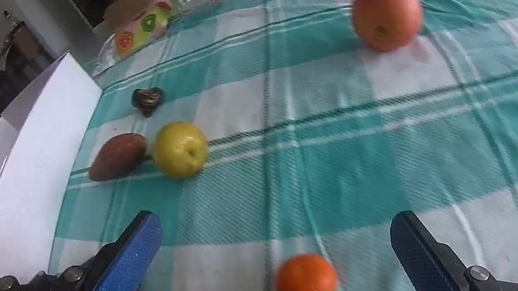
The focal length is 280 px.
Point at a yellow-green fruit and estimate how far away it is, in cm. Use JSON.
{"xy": [180, 145], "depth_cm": 21.2}
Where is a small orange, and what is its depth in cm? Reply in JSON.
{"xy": [307, 277], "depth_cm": 13.5}
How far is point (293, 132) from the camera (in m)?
0.226
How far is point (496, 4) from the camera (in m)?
0.235
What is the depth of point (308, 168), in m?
0.204
